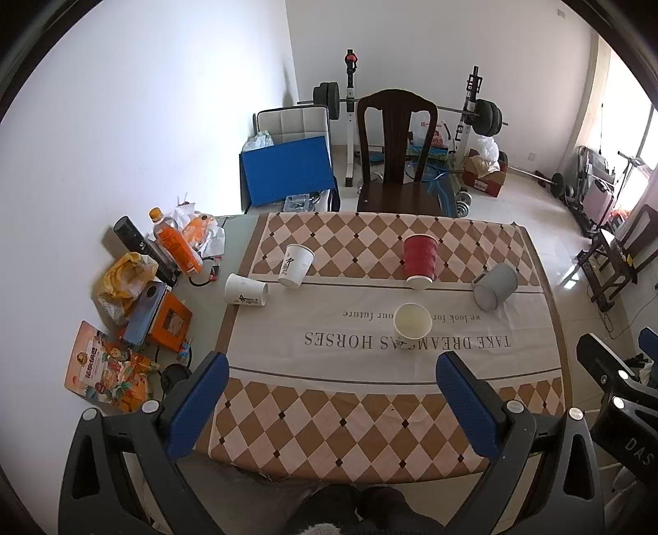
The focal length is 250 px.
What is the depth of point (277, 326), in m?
0.547
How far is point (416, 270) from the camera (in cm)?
53.6
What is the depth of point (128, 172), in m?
0.450
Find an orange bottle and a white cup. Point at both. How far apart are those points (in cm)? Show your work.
Orange bottle: at (165, 229), depth ≈ 49.4 cm
White cup: at (298, 259), depth ≈ 57.4 cm
Offset across the image ≈ 32.1 cm
Depth offset = 57.4 − 49.4 = 8.0 cm
Straight-line distance = √(offset across the image² + depth offset²) = √(32.1² + 8.0²) = 33.1 cm
